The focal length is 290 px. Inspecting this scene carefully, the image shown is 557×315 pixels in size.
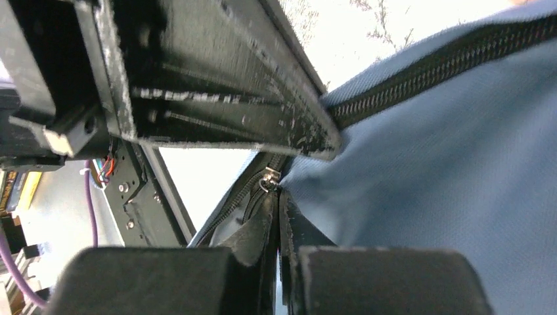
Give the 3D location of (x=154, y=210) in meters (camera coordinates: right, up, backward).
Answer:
(-0.169, -0.066, -0.375)

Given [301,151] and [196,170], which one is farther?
[196,170]

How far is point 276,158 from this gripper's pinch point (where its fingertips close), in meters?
0.020

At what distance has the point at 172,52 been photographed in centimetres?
9.2

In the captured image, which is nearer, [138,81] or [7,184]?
[138,81]

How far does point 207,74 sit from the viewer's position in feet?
0.315

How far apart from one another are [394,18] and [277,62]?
15.1 centimetres

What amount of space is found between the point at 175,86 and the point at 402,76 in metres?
0.078

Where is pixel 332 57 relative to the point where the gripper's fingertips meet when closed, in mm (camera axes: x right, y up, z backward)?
(40, 99, -72)

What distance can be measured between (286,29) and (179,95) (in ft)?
0.137

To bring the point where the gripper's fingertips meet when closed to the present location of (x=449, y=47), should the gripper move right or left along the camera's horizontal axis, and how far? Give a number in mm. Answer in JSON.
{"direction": "right", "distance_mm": 58}

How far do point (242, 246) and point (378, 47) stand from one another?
0.181 metres

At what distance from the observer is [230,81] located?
97mm

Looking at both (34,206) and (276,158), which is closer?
(276,158)

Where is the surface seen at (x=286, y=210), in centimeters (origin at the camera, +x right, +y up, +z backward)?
(0.2, -1.9, -11.0)

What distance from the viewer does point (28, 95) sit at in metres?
0.080

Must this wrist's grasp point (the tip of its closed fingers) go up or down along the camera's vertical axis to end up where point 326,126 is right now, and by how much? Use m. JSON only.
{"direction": "up", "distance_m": 0.031}

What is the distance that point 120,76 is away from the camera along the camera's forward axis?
82 millimetres

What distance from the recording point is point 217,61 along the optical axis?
0.302 ft

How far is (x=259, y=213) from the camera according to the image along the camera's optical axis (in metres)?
0.107

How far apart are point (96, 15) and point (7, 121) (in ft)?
1.073

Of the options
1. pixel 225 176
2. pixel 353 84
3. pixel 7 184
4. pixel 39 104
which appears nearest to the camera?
pixel 39 104

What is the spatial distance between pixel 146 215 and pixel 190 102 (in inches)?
13.07

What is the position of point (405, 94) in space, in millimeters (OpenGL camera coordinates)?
(45, 24, -102)

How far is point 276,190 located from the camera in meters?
0.140

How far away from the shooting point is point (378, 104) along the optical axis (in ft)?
0.344

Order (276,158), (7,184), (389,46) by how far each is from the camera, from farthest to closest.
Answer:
1. (7,184)
2. (389,46)
3. (276,158)
